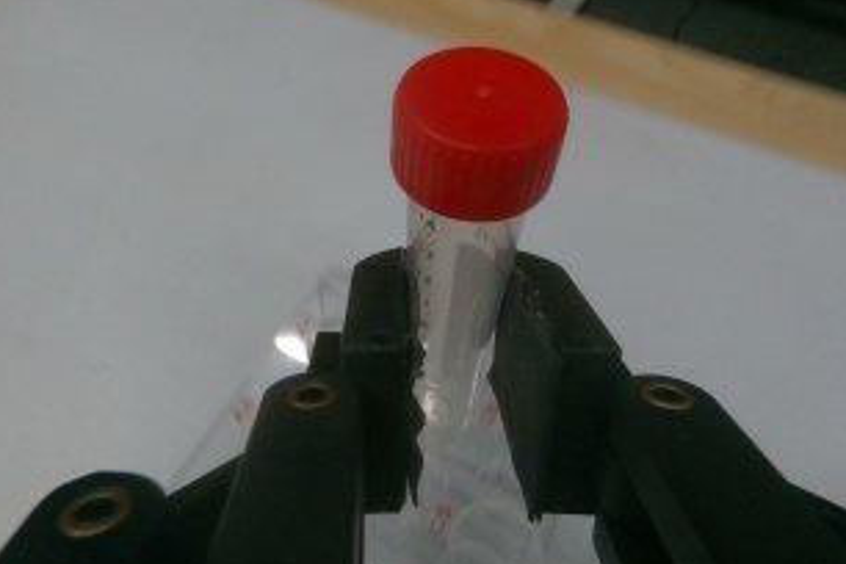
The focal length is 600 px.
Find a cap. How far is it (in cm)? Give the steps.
Position in the image: (479, 117)
Edges: (392, 129), (563, 138)
Size in pixels = √((563 - 392)² + (138 - 129)²) = 171 px
Actual size ≈ 1.8 cm
Depth = focal length × actual size / size in pixels = 600 × 1.8 / 171 = 6.3 cm
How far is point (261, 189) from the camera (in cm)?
26.8
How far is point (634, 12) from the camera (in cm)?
145.2
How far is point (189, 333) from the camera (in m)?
0.224
